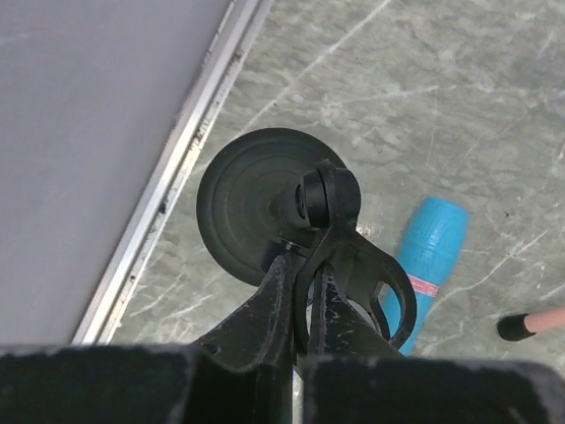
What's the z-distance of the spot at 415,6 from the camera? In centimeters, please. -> 36.9
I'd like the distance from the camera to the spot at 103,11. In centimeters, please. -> 26.5
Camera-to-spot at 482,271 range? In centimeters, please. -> 34.8
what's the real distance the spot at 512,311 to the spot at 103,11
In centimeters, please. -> 36.2
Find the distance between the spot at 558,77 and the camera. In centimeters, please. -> 35.1
